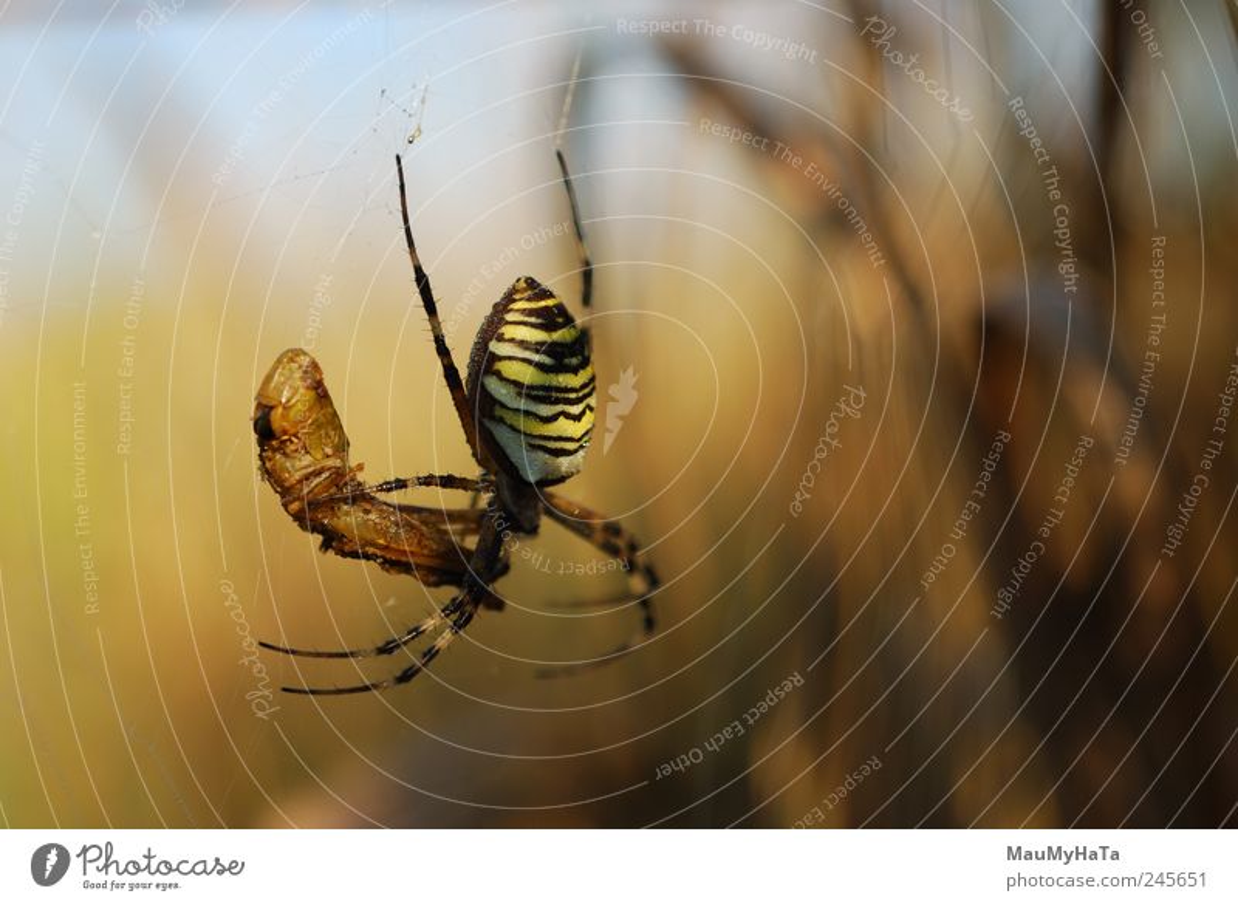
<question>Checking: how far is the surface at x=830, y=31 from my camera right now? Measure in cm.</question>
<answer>About 9.4cm.</answer>
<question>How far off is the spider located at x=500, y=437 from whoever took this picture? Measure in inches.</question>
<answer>Estimated at 3.4in.</answer>
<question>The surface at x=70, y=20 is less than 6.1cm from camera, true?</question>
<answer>no</answer>
